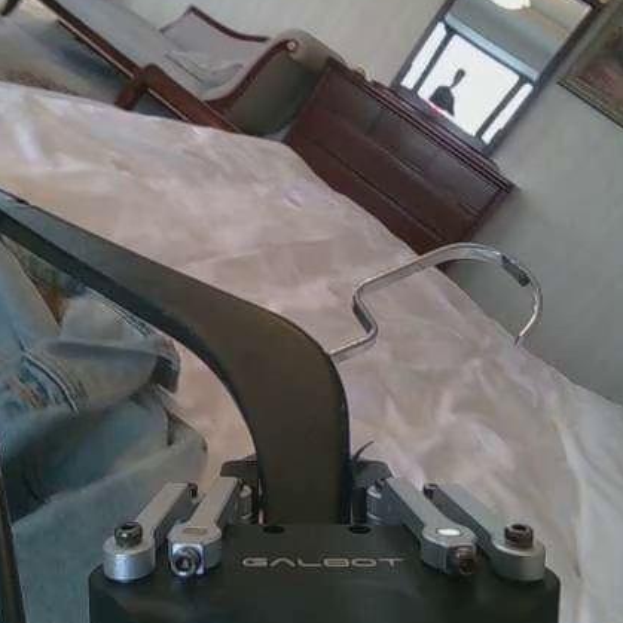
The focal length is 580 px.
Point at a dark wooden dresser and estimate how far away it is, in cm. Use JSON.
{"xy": [381, 153], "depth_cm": 302.2}
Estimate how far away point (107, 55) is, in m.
3.29
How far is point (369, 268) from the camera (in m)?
1.26
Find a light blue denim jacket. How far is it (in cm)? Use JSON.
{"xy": [78, 409], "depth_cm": 36.2}
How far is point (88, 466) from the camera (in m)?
0.39
